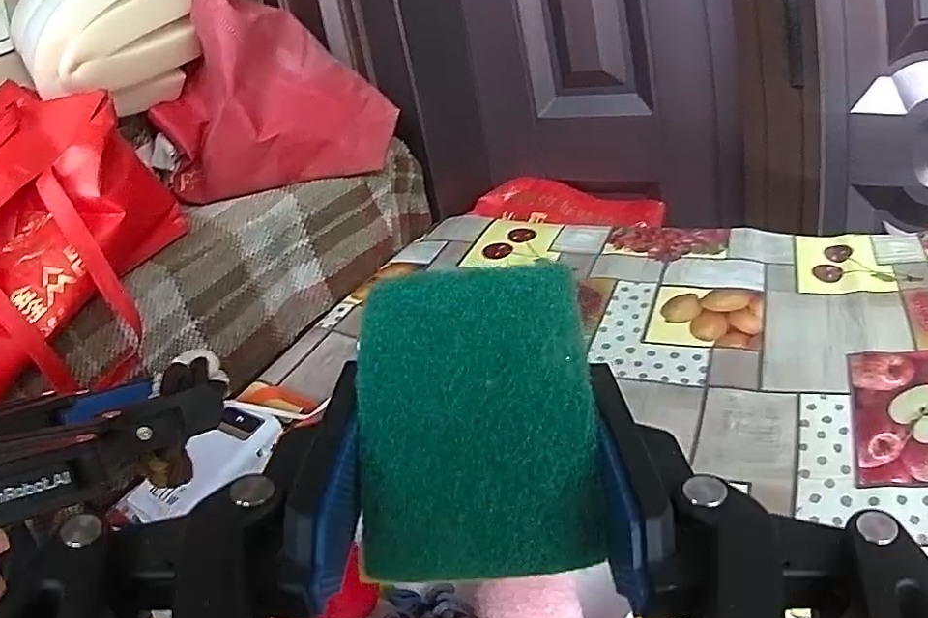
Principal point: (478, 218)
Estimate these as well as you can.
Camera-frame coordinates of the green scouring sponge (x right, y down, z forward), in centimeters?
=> (0.1, 3.2, 9.6)
